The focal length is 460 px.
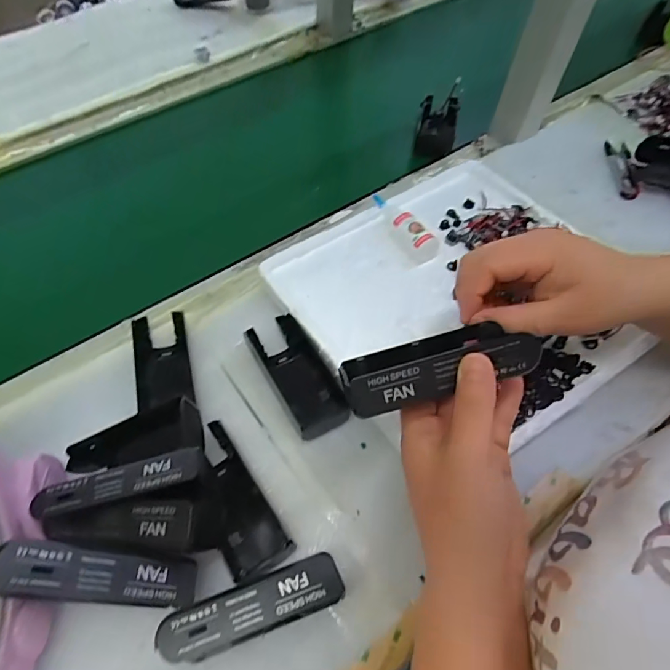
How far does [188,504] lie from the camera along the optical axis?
246mm

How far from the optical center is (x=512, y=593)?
23.4cm

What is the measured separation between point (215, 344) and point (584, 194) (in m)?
0.420

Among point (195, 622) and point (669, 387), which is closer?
point (195, 622)

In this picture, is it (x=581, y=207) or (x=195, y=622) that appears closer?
(x=195, y=622)

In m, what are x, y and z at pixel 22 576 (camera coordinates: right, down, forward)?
(-0.156, 0.121, 0.206)

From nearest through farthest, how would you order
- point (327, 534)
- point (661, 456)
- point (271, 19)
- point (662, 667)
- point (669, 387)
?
point (662, 667) < point (661, 456) < point (327, 534) < point (669, 387) < point (271, 19)

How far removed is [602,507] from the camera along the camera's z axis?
9.71 inches

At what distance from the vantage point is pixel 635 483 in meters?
0.243

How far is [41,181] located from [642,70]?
802 millimetres

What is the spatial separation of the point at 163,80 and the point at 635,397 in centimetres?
67.6

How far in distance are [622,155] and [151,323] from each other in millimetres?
555

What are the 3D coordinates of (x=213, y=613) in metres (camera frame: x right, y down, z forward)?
(-0.067, 0.155, 0.237)

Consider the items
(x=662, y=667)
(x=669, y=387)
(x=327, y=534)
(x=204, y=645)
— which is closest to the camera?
(x=662, y=667)

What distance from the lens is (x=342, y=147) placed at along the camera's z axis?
2.165ft

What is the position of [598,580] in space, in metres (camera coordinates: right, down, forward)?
(0.113, 0.107, 0.200)

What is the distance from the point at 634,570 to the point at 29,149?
687 mm

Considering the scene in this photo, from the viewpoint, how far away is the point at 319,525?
30.7 cm

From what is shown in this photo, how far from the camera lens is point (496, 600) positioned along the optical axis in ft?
0.769

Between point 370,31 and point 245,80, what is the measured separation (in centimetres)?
28.2

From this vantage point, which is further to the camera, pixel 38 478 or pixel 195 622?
pixel 38 478

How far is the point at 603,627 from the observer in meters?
0.179

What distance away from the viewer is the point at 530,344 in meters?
0.256
